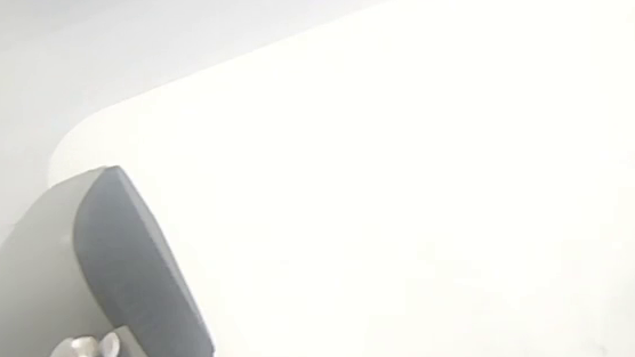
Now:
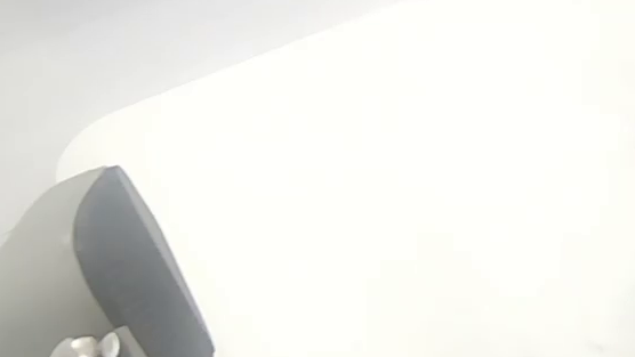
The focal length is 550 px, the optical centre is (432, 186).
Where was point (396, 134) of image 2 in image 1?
[395, 130]
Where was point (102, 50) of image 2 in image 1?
[99, 46]
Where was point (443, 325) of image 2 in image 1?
[443, 324]
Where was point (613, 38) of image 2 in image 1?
[614, 34]
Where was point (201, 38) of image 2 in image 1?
[199, 34]
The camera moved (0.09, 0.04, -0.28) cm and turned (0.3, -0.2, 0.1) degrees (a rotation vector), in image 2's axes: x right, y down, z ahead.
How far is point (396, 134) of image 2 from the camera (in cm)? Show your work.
Match in image 1: (395, 130)
Lens distortion: small
With the camera's turn undone = (395, 130) rotated by (-0.3, 0.2, -0.1) degrees = (397, 133)
Parallax in x = 397 - 396 = 1 px, too small to triangulate
Depth ~ 40.5 cm
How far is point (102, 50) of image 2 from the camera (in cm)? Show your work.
Match in image 1: (99, 46)
Lens distortion: too large to triangulate
Depth ~ 179.6 cm
